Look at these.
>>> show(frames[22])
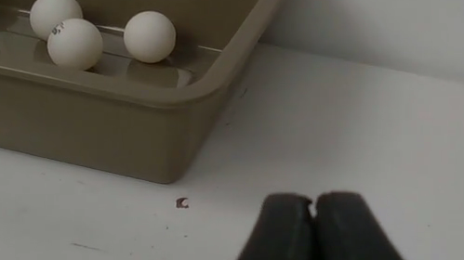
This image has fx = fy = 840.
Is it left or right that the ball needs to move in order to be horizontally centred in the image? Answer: right
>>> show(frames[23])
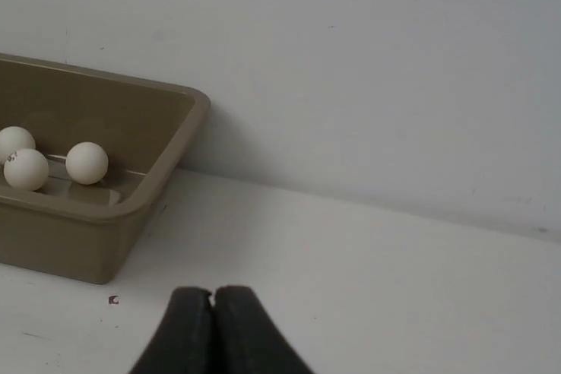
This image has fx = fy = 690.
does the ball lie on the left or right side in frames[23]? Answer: left
